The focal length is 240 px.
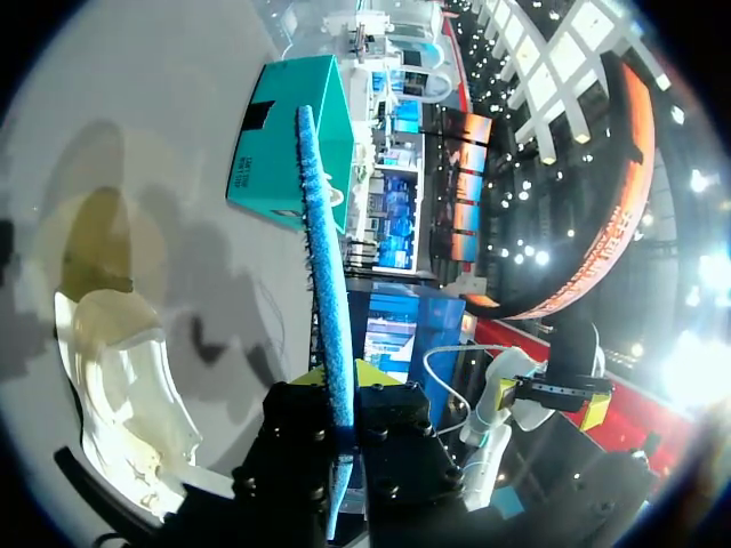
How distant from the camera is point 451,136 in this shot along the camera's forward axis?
612.7cm

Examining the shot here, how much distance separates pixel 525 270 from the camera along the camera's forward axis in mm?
4931

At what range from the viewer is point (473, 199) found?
641.9 centimetres

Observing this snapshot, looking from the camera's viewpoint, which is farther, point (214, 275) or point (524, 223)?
point (524, 223)

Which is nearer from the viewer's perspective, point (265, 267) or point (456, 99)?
point (265, 267)

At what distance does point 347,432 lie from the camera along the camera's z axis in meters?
0.062

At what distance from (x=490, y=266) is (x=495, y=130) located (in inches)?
169.26

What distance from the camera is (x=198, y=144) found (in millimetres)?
237

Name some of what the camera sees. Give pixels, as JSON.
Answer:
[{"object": "insole", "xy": [323, 275]}]

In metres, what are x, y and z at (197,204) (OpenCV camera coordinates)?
(-0.219, -0.093, 0.267)

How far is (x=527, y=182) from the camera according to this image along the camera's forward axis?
4.815 meters

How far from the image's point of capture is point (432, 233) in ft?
22.291

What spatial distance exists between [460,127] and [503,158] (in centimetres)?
162.0

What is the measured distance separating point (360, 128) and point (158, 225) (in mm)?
5479

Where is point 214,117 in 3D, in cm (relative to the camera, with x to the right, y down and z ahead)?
(-20.7, -22.5, 24.8)

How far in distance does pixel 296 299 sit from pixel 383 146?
269.54 inches

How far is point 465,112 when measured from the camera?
5799 mm
